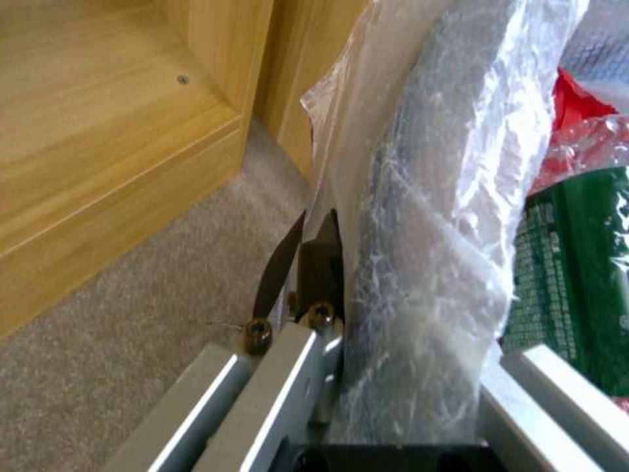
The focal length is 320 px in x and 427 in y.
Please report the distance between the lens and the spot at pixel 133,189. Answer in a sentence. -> The estimated depth of the spot at pixel 133,189 from the camera is 33.1 centimetres.
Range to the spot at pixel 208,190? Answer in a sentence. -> The z-distance from the camera to the spot at pixel 208,190 is 44.2 centimetres.
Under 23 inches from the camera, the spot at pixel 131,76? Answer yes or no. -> Yes.
